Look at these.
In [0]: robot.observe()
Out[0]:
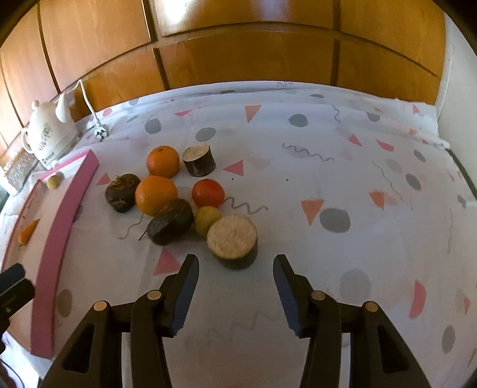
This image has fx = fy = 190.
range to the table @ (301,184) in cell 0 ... 18.8 cm.
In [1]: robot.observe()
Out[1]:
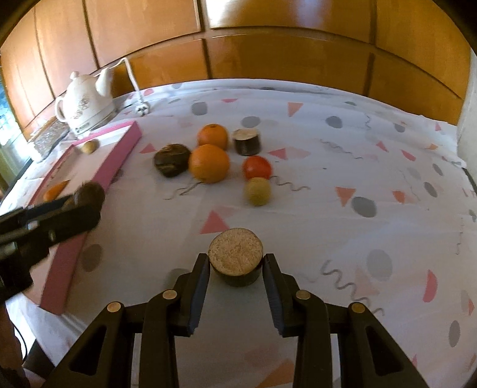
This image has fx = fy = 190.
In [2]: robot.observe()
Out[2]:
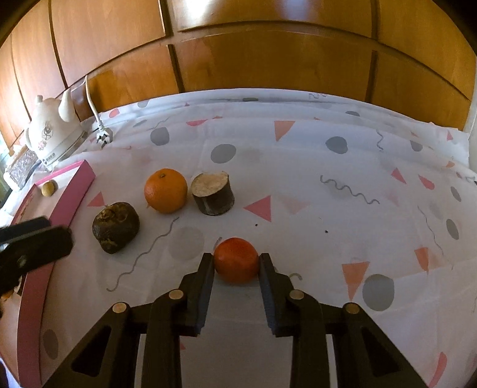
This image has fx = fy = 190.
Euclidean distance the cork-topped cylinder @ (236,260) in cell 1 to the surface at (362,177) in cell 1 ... 18.2 cm.
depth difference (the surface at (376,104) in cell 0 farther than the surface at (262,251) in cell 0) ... 16.9 cm.
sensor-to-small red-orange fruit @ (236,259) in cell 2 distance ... 10.3 cm.
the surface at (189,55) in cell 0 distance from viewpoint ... 32.5 cm.
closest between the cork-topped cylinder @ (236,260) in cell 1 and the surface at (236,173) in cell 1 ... The cork-topped cylinder @ (236,260) in cell 1.
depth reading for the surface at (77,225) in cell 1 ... 8.3 cm.
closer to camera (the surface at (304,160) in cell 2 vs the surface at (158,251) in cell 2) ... The surface at (158,251) in cell 2.
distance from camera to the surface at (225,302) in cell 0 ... 11.7 cm.
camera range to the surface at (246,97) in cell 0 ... 33.3 cm.
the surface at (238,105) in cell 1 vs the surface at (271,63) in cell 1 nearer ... The surface at (238,105) in cell 1.
